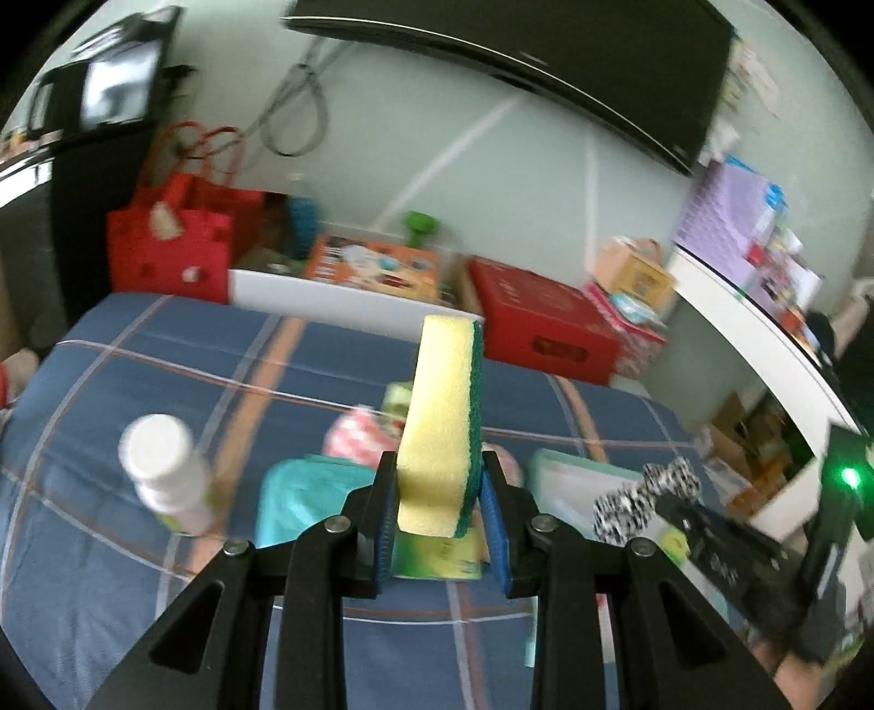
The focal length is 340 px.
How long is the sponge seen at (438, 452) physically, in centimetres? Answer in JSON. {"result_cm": 9.2}
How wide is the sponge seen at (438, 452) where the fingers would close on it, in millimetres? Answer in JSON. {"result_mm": 26}
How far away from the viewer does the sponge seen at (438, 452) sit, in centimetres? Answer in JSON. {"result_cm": 11.1}
